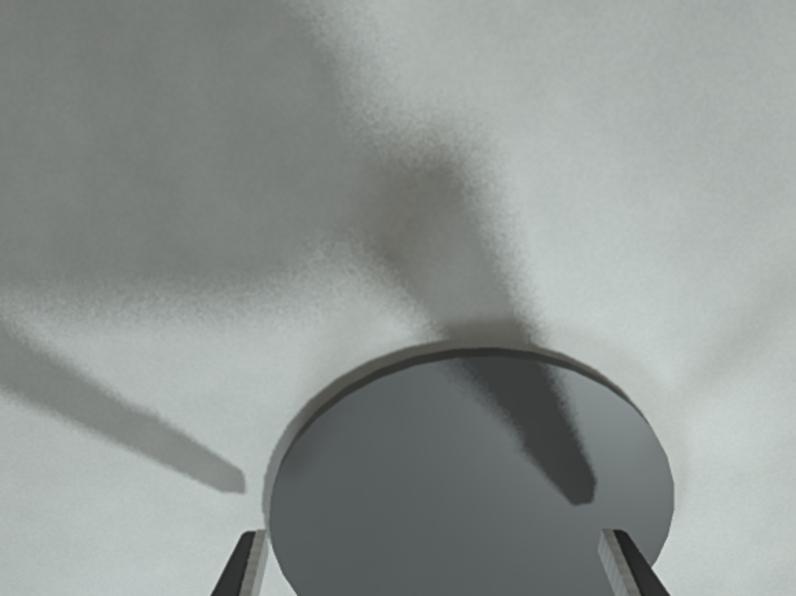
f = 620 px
For alignment with the coaster at (x=468, y=499), how much vertical motion in the tool frame does the gripper need? In mm, please.
up by 4 mm
From the fingertips, how would one move along the gripper's axes to arrive at point (x=380, y=473)? In mm, please.
left by 12 mm, then up by 12 mm, then forward by 8 mm
Is point (x=227, y=18) within a radius of 60 mm around the gripper fingertips? (Y/N)
N
Work out how far left or right the coaster at (x=468, y=499) is from the claw. In mm, please.
right by 9 mm
